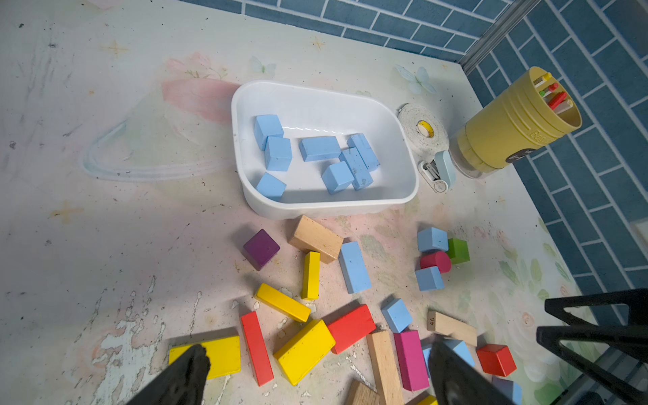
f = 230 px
In the camera image, which side of the gripper is the blue block seen at x=399, y=319 on: left or right? Right.
Should the robot shift its gripper right or left to make more space between the gripper and the purple cube seen at x=260, y=248? Right.
How far should the wooden block seen at x=311, y=237 move left/right, up/down and forward/back, in the camera's frame, to reach where the white tray seen at x=314, y=111 is? [cm] 0.2 centimeters to the right; 17.1 centimeters up; 6.9 centimeters forward.
In this photo, which way must the purple cube seen at x=260, y=248 travel vertically to reach the white tray seen at x=314, y=111: up or down? Up.
